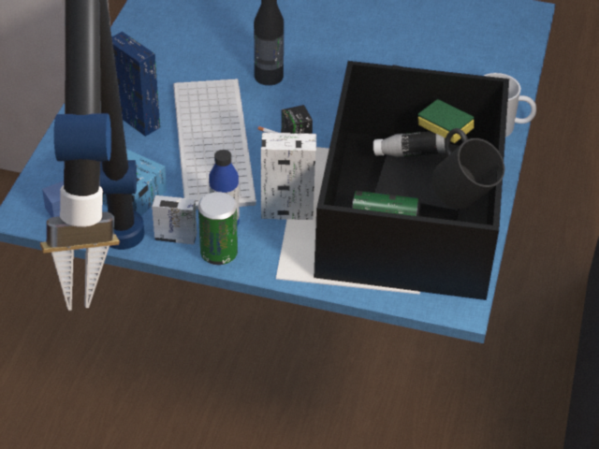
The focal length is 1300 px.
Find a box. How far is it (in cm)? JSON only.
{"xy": [287, 176], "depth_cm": 228.7}
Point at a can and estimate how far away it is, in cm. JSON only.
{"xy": [218, 228], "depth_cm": 221.3}
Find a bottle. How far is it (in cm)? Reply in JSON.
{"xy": [410, 144], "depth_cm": 239.3}
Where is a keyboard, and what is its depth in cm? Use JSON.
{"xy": [210, 132], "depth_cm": 250.7}
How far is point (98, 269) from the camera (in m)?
1.698
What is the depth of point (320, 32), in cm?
276.9
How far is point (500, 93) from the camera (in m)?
2.407
